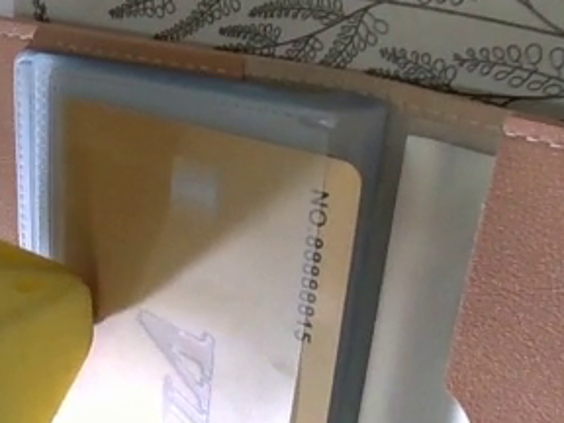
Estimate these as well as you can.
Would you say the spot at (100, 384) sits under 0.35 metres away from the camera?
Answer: yes
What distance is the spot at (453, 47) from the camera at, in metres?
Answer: 0.114 metres from the camera.
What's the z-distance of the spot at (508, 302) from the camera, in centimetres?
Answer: The depth is 10.9 centimetres.
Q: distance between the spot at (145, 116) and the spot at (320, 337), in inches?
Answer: The distance is about 1.8 inches.
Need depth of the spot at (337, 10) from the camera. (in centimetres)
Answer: 11.9 centimetres.
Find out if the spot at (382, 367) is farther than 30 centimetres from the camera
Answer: no
